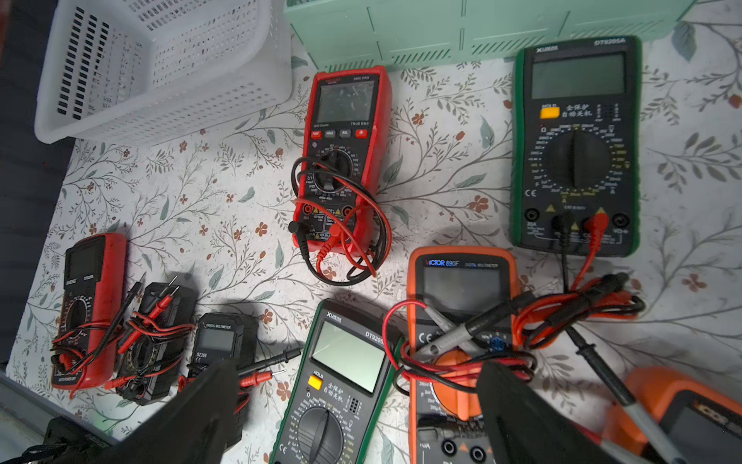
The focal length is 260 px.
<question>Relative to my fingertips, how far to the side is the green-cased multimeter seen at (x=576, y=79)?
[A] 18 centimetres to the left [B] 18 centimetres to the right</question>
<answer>B</answer>
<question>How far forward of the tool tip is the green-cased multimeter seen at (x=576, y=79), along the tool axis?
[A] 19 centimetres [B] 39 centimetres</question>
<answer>A</answer>
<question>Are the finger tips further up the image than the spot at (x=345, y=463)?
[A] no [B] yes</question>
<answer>B</answer>
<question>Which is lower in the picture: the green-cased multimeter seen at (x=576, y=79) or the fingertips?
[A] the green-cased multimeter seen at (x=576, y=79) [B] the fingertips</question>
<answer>B</answer>
